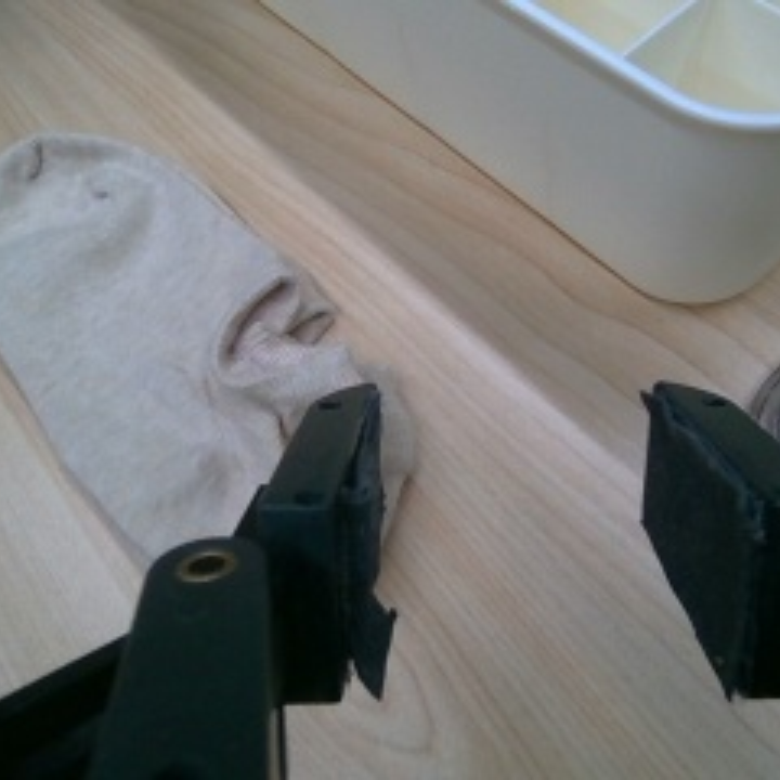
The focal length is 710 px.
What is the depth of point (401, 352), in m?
0.205
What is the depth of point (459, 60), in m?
0.184
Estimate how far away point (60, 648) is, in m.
0.179
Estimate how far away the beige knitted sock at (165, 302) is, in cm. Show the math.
Physical size ≈ 8.3 cm
Edges: (32, 409), (251, 234)
Apparent size = √((251 − 32)² + (409 − 234)²) = 280 px
Depth = focal length × physical size / apparent size = 710 × 8.3 / 280 = 21.0 cm
